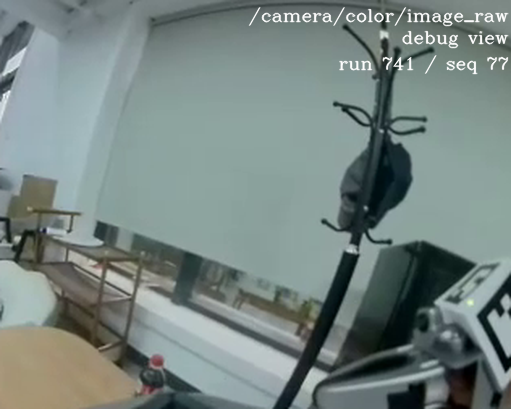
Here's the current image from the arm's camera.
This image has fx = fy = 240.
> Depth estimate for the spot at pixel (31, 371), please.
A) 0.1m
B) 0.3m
B
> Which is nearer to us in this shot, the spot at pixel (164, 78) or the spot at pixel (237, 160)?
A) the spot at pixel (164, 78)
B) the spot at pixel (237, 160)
B
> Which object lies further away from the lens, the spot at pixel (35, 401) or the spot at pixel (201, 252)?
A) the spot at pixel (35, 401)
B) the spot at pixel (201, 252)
B
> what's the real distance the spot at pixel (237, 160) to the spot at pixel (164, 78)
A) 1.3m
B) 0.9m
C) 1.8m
B
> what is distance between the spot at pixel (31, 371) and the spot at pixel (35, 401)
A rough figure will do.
0.1m.
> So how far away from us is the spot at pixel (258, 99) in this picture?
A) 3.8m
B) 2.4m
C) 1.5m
C
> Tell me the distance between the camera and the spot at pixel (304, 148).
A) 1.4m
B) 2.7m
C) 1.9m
A
